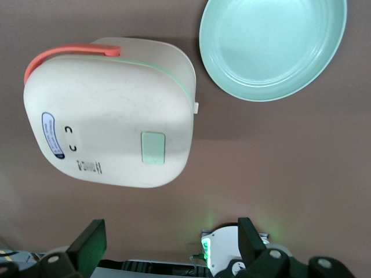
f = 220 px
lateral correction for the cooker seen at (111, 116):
Left 7.0cm
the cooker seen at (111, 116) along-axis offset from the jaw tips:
8.2cm
